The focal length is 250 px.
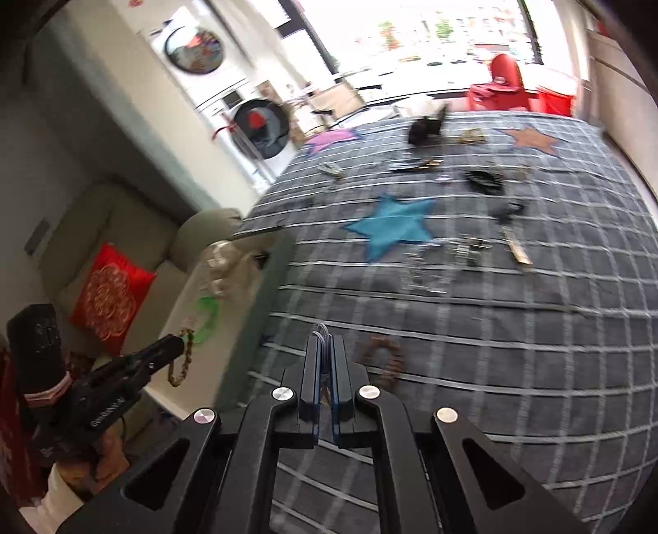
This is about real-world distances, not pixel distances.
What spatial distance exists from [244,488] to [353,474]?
0.171 metres

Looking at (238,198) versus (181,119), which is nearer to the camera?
(181,119)

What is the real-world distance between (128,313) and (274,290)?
840 mm

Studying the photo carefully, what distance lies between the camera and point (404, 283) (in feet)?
0.822

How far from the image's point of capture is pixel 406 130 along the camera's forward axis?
457 millimetres

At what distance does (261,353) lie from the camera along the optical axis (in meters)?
0.281

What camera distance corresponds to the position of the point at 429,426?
2.54 inches

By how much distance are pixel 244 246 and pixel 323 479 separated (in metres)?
0.356

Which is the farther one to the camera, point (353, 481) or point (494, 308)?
point (494, 308)

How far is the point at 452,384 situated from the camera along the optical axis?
17.3cm

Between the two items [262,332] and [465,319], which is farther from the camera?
[262,332]

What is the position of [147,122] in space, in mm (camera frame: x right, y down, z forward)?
(-713, -649, 693)

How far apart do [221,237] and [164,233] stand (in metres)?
0.580

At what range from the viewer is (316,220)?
385mm

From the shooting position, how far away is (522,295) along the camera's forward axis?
0.589ft

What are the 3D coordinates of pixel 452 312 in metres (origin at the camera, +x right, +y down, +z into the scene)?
(0.119, 0.029, 0.209)

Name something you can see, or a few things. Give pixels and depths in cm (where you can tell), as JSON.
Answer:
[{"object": "thin wire necklace", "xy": [322, 333]}, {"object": "grey checked bedspread", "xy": [513, 349], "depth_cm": 16.1}]

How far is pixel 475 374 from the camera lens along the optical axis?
0.552 feet
